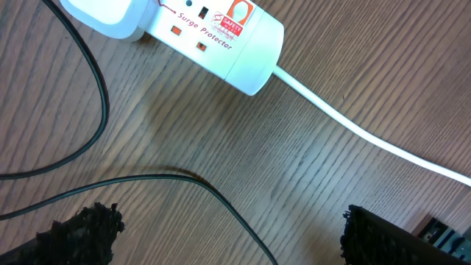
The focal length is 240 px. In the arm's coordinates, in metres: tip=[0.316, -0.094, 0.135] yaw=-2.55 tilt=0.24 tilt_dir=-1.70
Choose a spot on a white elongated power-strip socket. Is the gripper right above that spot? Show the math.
White elongated power-strip socket: at (220, 37)
Going straight down, the gripper lands at: (210, 131)
Offset right in the picture ≈ 0.008 m
Offset up in the picture ≈ 0.083 m
Picture right, in the arm's axes = (cos(yaw), sin(yaw)) = (cos(-2.55), sin(-2.55)) = (-0.830, -0.558)
Picture up, in the arm's axes = (-sin(yaw), cos(yaw)) = (0.558, -0.830)
Move = offset right × picture right + offset up × picture up = 0.008 × (-0.830, -0.558) + 0.083 × (0.558, -0.830) = (0.040, -0.073) m
New position = tip + move = (0.316, -0.094) + (0.040, -0.073) = (0.356, -0.167) m
Distance to move = √(0.040² + (-0.073)²) = 0.083 m
Lined up (within 0.02 m)? 0.083 ≥ 0.02, so no
